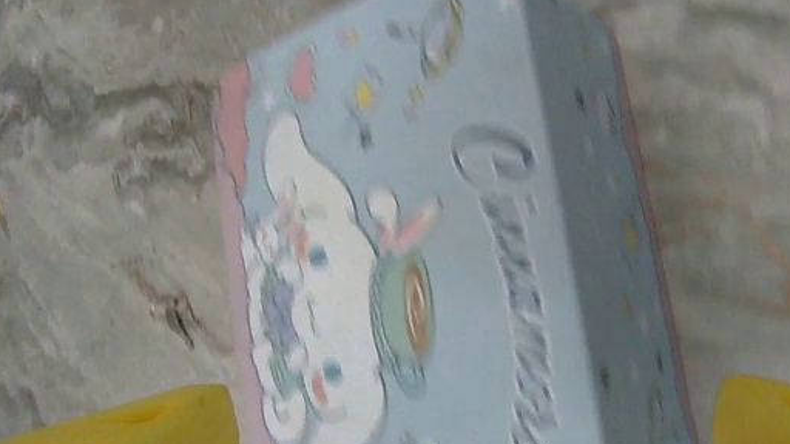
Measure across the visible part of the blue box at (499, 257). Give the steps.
Physical size ~ 14.2 cm
Edges: (233, 302), (653, 232)
Size in the image = sqrt((653 - 233)**2 + (302 - 232)**2) = 426 px
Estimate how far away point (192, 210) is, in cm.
34.8
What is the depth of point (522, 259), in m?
0.144
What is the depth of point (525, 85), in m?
0.145
